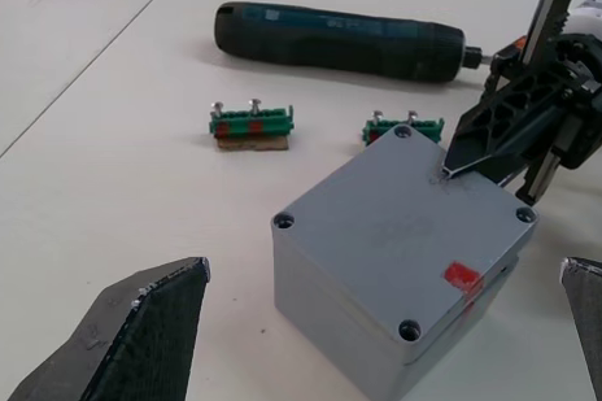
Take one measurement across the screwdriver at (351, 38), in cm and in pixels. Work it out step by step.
True span: about 3.7 cm
Edge pixels: (348, 71), (355, 14)
Span in pixels = sqrt((355 - 348)^2 + (71 - 14)^2) = 57 px
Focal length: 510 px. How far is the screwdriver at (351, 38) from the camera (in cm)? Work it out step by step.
Distance from the camera = focal length * true span / span in pixels = 510 * 3.7 / 57 = 33.1 cm
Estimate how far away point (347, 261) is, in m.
0.176
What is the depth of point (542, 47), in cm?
22.1
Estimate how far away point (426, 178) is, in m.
0.201
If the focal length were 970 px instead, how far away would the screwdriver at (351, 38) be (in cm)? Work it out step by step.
Distance from the camera = focal length * true span / span in pixels = 970 * 3.7 / 57 = 63.0 cm
